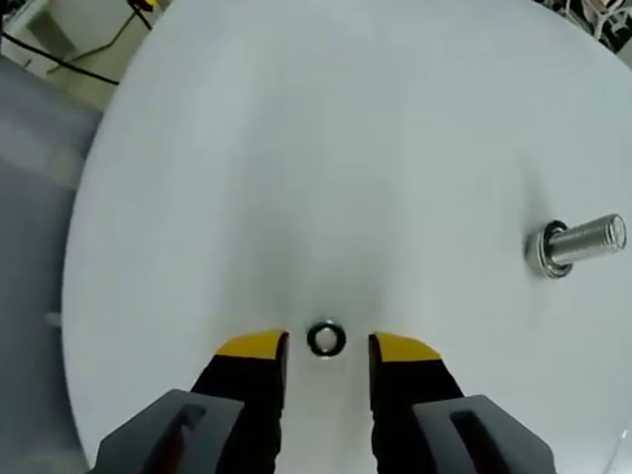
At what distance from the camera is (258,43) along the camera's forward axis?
16.6cm

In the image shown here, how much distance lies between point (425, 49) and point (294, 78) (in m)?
0.105

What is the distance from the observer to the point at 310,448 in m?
0.116

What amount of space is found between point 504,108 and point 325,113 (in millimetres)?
134

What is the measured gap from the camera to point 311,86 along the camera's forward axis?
0.155 metres

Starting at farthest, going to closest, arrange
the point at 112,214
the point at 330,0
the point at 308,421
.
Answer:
1. the point at 330,0
2. the point at 112,214
3. the point at 308,421

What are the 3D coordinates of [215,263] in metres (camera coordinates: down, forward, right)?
(0.014, 0.136, -0.052)

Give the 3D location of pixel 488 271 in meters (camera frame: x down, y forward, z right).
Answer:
(0.021, 0.130, 0.095)

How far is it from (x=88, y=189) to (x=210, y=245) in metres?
0.118

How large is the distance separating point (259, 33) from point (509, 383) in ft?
0.983

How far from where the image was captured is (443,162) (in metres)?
0.143

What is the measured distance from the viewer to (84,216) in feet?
0.476

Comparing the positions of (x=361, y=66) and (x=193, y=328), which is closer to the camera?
(x=193, y=328)

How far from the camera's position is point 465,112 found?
0.149 metres

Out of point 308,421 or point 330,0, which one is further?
point 330,0

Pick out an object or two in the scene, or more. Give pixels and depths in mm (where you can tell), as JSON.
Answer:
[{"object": "threaded steel bolt", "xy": [578, 244]}, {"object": "smooth white table", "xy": [385, 132], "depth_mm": 147}, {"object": "small metal ring washer", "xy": [327, 341]}]

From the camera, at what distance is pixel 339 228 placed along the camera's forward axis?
0.452 feet

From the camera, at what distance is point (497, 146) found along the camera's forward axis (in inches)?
5.67
